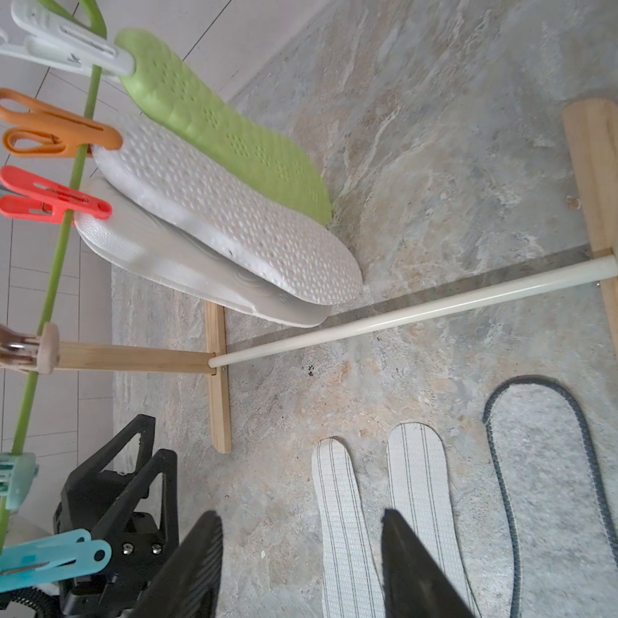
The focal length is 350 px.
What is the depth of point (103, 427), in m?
0.76
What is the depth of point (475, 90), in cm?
30.0
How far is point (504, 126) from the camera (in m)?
0.28
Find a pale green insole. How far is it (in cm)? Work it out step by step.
Pixel: (264, 159)
Endpoints: (136, 64), (330, 214)
Apparent size = sqrt((330 - 136)^2 + (214 - 64)^2) = 245 px
Actual size ≈ 20.7 cm
Distance from the camera = focal length * actual size / apparent size = 350 * 20.7 / 245 = 29.6 cm
